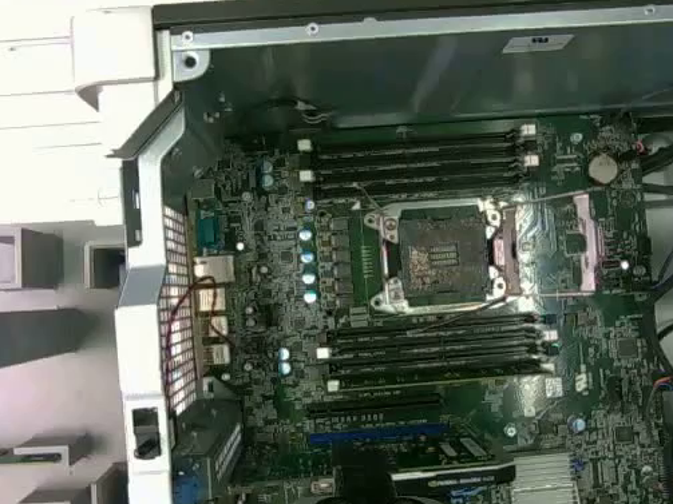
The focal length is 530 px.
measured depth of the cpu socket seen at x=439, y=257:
36 cm.
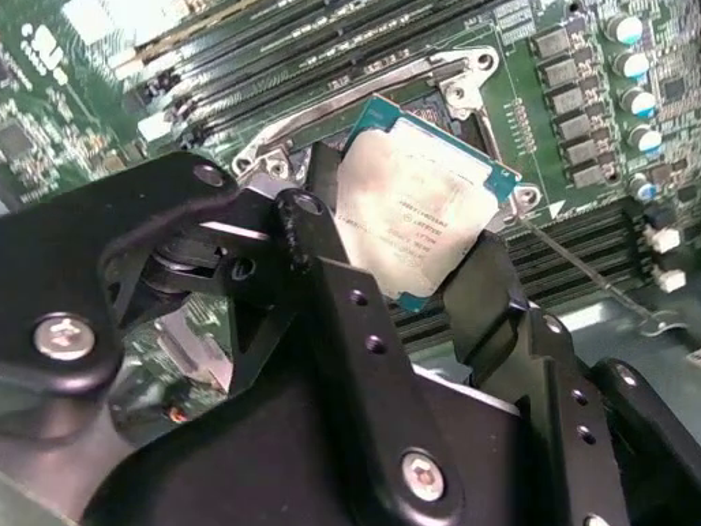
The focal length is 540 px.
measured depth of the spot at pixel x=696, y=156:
20 cm.
